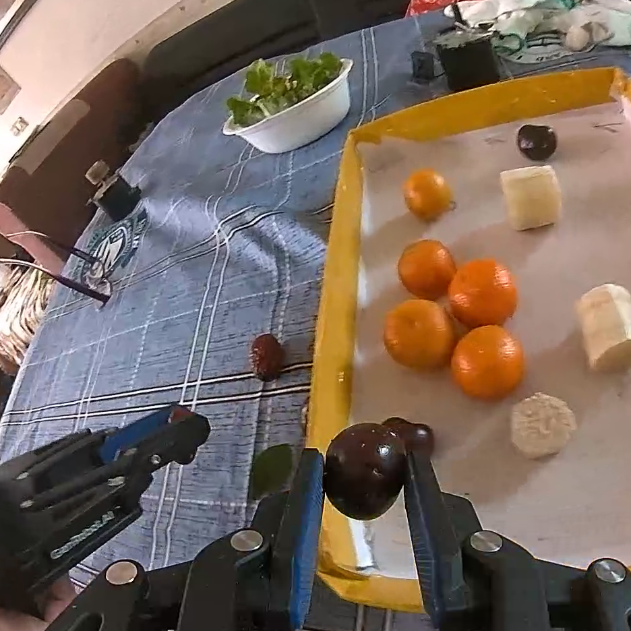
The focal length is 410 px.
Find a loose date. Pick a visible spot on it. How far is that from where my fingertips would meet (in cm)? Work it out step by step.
Where the fingertips would meet: at (362, 467), depth ≈ 12.9 cm
Loose date: at (268, 356), depth ≈ 25.9 cm
Ahead = object depth - fingertip depth = 25.9 - 12.9 = 13.0 cm
Right of the fingertips ≈ -5.9 cm
Down from the fingertips ≈ -3.5 cm
Distance = sqrt(ahead^2 + right^2 + down^2) = sqrt(13.0^2 + (-5.9)^2 + (-3.5)^2) = 14.7 cm
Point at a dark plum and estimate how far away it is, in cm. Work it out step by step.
Position in the image: (366, 470)
Edges: (361, 520), (370, 422)
Span in pixels = sqrt((370 - 361)^2 + (520 - 422)^2) = 98 px
Real span ≈ 2.9 cm
Depth = focal length * real span / span in pixels = 410 * 2.9 / 98 = 12.1 cm
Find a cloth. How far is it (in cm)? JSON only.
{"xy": [204, 267], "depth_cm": 36.1}
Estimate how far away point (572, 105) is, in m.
0.254
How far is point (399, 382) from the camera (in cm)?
22.4
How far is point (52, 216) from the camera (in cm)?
114.3
